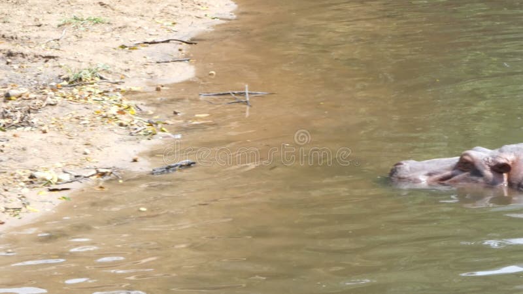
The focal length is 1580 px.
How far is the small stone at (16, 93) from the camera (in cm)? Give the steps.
Opposite edges: (4, 95), (28, 91)
True size: about 30.2 cm
Apparent size = sqrt((28 - 4)^2 + (95 - 91)^2) = 24 px
Depth = focal length * true size / apparent size = 1580 * 30.2 / 24 = 1988.2 cm
